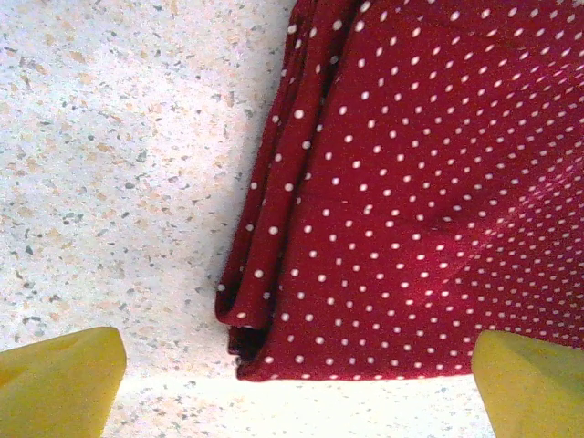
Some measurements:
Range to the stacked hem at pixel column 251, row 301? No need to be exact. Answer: 143 millimetres
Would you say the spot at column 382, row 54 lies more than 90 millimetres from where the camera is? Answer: Yep
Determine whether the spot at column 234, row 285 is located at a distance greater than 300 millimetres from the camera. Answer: Nope
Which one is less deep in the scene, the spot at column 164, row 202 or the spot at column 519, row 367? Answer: The spot at column 519, row 367
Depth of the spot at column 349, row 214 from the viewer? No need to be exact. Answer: 153 millimetres
